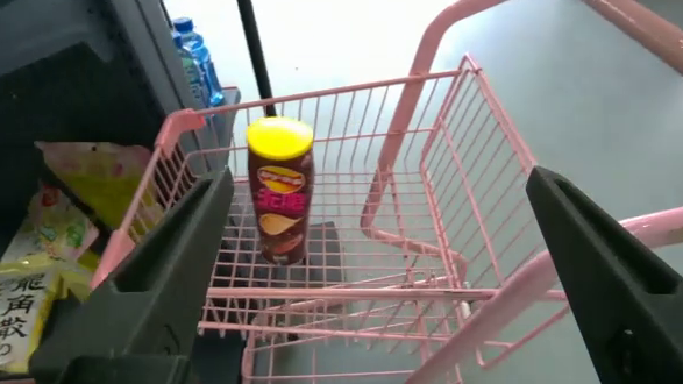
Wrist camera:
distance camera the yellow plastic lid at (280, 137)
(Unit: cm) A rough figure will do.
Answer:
Approximately 35 cm
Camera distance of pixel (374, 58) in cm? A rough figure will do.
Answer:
Approximately 186 cm
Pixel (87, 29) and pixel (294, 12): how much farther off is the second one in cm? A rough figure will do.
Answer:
Approximately 182 cm
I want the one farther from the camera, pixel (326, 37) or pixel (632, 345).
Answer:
Pixel (326, 37)
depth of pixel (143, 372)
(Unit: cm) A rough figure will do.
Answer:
Approximately 6 cm
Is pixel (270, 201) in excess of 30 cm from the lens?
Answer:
Yes
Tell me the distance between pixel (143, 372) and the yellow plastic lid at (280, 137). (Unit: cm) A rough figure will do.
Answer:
Approximately 30 cm
